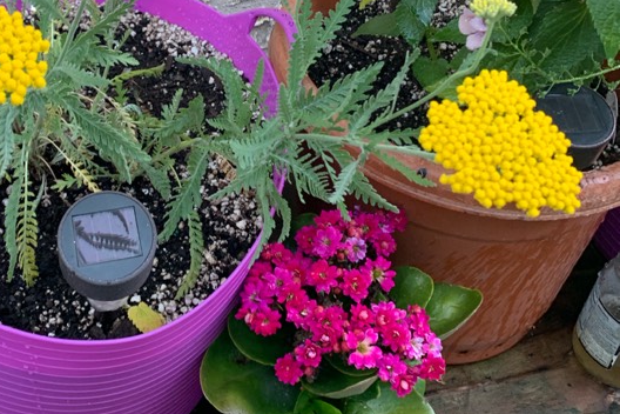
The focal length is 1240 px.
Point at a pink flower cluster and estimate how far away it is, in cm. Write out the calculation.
Location: (342, 301)
Opposite edges: (264, 247), (440, 374)
Apparent size = sqrt((440 - 264)^2 + (374 - 247)^2) = 217 px
Actual size: about 17.4 cm
Distance from the camera = focal length * actual size / apparent size = 1240 * 17.4 / 217 = 99.4 cm
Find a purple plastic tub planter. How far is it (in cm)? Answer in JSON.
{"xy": [15, 364], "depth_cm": 88.4}
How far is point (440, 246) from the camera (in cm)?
104.3
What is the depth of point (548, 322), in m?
1.173
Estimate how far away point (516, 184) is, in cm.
78.4
